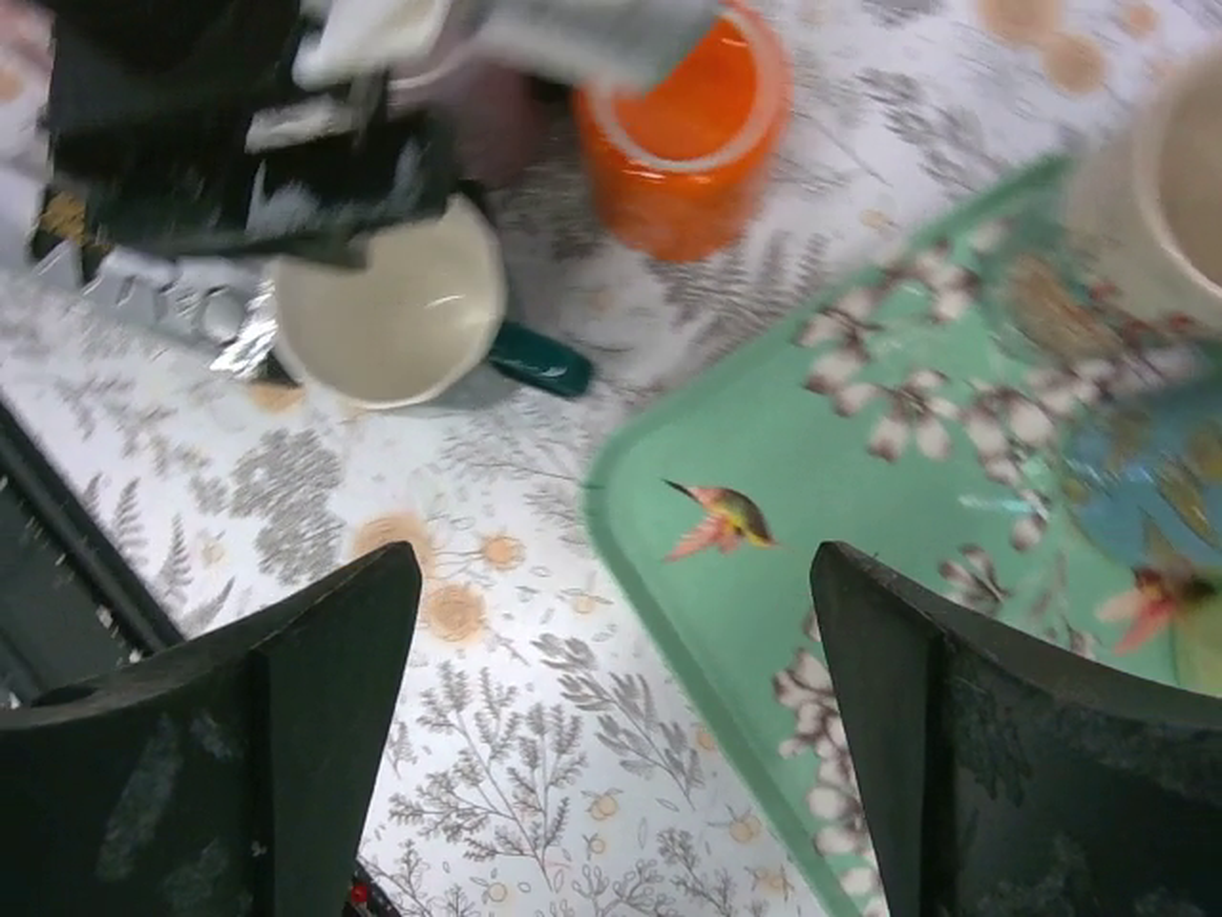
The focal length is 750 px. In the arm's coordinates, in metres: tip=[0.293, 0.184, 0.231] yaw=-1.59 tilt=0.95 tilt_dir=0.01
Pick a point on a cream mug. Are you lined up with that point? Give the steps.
Cream mug: pixel (1142, 195)
Going straight down, the gripper lands at: (632, 543)
Error right in the picture: about 0.158 m
Error up in the picture: about 0.105 m
Picture right, in the arm's axes = (cos(yaw), sin(yaw)) = (cos(-1.59), sin(-1.59)) = (-0.019, -1.000)
Picture up, in the arm's axes = (-sin(yaw), cos(yaw)) = (1.000, -0.019)
Move = error right * picture right + error up * picture up = 0.158 * (-0.019, -1.000) + 0.105 * (1.000, -0.019) = (0.102, -0.160) m
Target = tip + move = (0.293, 0.184) + (0.102, -0.160) = (0.395, 0.024) m
Length of the move = sqrt(0.102^2 + (-0.160)^2) = 0.190 m
Lined up (within 0.02 m)? 0.190 >= 0.02, so no
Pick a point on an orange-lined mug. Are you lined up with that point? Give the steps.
Orange-lined mug: pixel (676, 153)
Going straight down, the gripper lands at: (632, 543)
Error right in the picture: about 0.020 m
Error up in the picture: about 0.149 m
Picture right, in the arm's axes = (cos(yaw), sin(yaw)) = (cos(-1.59), sin(-1.59)) = (-0.019, -1.000)
Picture up, in the arm's axes = (-sin(yaw), cos(yaw)) = (1.000, -0.019)
Move = error right * picture right + error up * picture up = 0.020 * (-0.019, -1.000) + 0.149 * (1.000, -0.019) = (0.149, -0.023) m
Target = tip + move = (0.293, 0.184) + (0.149, -0.023) = (0.442, 0.161) m
Length of the move = sqrt(0.149^2 + (-0.023)^2) = 0.151 m
Lined up (within 0.02 m)? 0.151 >= 0.02, so no
